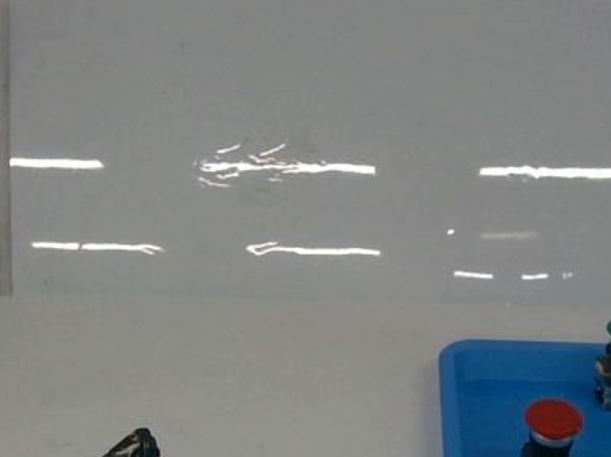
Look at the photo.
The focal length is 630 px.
A grasp on the round red-capped push button requires a jaw opening of about 4 centimeters.
The image puts the round red-capped push button at a depth of 43 centimeters.
